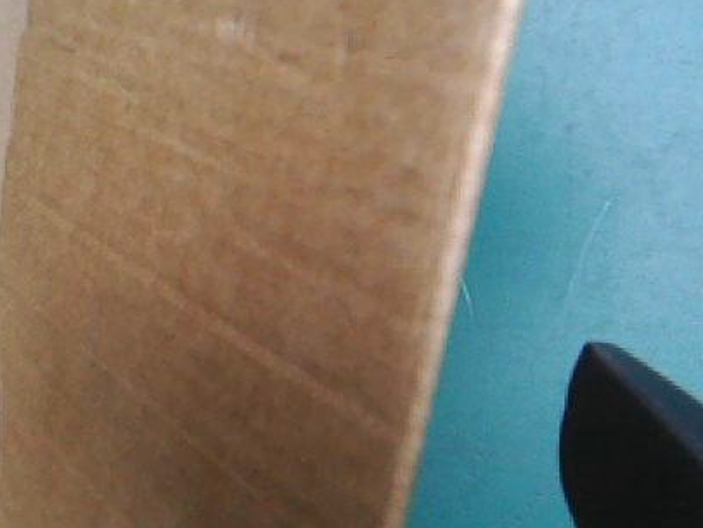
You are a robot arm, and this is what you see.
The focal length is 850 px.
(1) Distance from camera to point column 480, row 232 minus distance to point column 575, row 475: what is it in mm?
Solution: 74
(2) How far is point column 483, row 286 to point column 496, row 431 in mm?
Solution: 36
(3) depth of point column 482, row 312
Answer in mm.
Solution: 203
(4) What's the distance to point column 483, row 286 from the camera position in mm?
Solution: 202
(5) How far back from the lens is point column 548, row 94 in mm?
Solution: 189
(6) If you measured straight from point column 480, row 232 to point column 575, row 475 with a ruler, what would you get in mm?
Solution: 82
